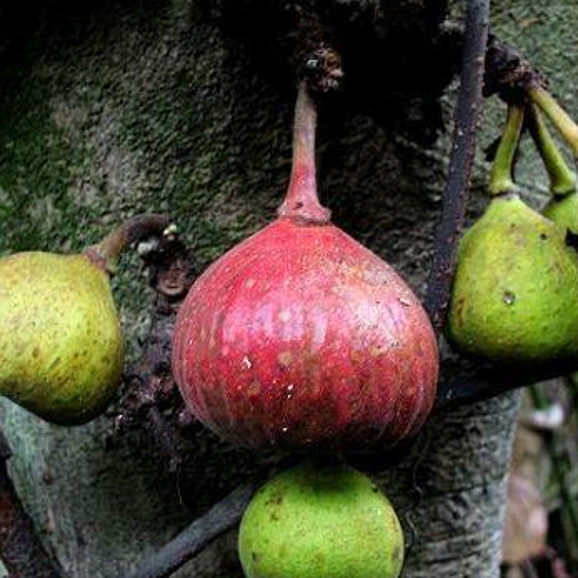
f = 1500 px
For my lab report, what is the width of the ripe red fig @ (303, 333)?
About 4.4 cm
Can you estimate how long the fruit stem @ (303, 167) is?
About 2.7 cm
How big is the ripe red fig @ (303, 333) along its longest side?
About 6.3 cm
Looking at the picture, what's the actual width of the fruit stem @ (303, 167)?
About 0.4 cm
